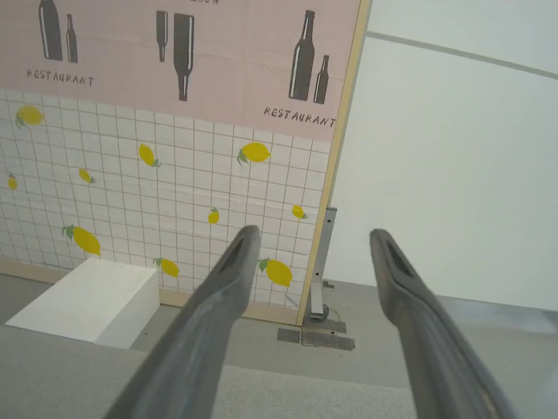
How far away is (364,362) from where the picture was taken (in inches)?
32.77

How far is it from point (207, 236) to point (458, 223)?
2.672ft

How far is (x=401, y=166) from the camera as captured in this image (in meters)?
0.867

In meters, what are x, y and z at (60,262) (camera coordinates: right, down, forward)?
(-0.698, 0.171, 0.956)

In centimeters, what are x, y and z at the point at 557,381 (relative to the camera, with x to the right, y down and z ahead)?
(88.6, 55.0, 79.8)

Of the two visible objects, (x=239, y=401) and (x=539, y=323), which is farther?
(x=539, y=323)

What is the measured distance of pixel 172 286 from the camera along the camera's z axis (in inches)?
36.89

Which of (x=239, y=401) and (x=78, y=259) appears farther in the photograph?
(x=78, y=259)

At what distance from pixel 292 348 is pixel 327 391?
0.497 meters

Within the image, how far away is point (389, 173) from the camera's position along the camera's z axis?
2.885 feet

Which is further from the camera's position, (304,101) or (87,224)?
(87,224)

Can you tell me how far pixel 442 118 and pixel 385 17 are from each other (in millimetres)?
320

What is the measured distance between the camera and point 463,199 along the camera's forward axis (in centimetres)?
87.9

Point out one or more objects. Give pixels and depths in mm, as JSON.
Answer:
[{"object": "white box", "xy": [88, 299], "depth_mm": 775}, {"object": "desk", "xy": [19, 372], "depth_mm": 362}, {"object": "white partition", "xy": [483, 191], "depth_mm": 860}, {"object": "wall panel", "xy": [123, 191], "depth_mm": 825}]

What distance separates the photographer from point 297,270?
0.852 meters

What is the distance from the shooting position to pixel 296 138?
0.706 metres

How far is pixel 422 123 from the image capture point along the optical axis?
31.75 inches

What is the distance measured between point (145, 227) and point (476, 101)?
3.346 feet
